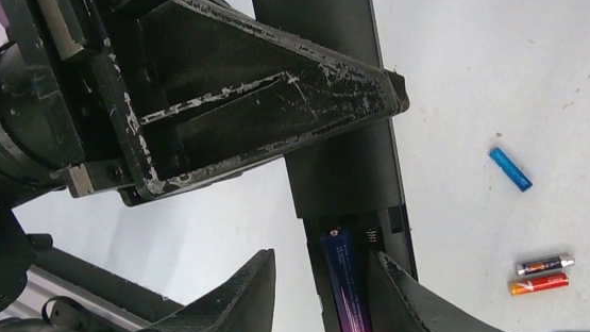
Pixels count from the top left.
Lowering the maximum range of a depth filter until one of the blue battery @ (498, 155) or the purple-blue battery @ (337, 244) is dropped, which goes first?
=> The blue battery.
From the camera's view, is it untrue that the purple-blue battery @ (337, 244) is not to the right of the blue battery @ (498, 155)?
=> No.
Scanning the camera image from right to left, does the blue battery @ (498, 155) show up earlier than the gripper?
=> Yes.
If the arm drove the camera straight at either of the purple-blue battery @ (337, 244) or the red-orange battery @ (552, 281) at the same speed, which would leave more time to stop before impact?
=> The red-orange battery.
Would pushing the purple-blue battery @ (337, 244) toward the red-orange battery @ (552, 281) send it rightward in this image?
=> Yes.
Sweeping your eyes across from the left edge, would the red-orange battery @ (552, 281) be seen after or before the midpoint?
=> After.
